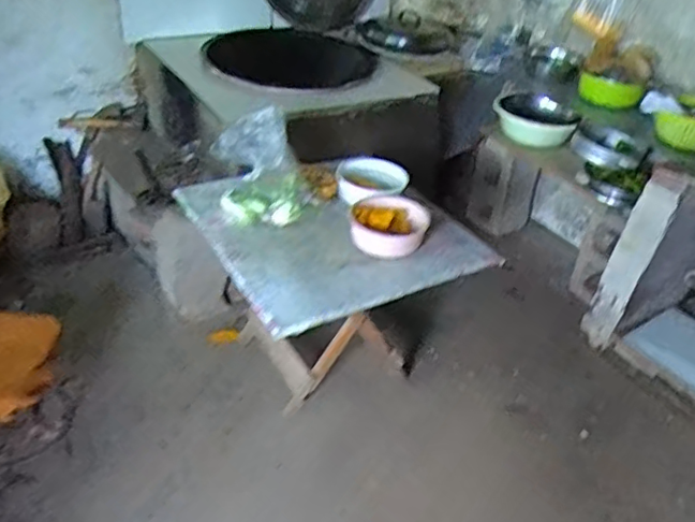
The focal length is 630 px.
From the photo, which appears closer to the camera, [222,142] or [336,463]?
[222,142]

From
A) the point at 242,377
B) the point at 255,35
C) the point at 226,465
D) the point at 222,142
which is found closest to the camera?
the point at 222,142

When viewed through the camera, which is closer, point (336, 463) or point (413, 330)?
point (336, 463)

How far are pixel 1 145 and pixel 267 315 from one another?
141.2 centimetres

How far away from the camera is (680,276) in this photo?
2026 millimetres

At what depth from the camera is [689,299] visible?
211.6 cm

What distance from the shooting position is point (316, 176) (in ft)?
6.12

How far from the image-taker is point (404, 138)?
2.12 m

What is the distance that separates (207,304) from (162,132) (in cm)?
58.9

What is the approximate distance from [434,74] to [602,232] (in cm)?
85.7

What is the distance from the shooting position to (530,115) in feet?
7.54

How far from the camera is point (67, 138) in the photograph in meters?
2.24

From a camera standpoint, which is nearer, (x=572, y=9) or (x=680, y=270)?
(x=680, y=270)

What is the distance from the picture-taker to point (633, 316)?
2.10m

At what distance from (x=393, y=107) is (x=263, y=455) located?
3.711ft

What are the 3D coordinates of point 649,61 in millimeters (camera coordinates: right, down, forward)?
(1016, -670, 2070)

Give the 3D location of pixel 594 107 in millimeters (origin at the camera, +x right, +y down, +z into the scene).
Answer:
(851, -526, 2126)

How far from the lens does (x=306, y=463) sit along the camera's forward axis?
1720 millimetres

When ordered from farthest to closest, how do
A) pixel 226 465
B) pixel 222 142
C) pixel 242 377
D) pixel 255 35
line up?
pixel 255 35 → pixel 242 377 → pixel 226 465 → pixel 222 142

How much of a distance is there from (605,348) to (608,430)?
1.025 feet

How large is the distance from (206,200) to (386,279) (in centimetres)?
56.2

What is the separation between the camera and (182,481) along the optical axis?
1667 millimetres

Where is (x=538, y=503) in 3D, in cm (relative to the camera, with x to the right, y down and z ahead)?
(49.8, 62.7, 163.2)
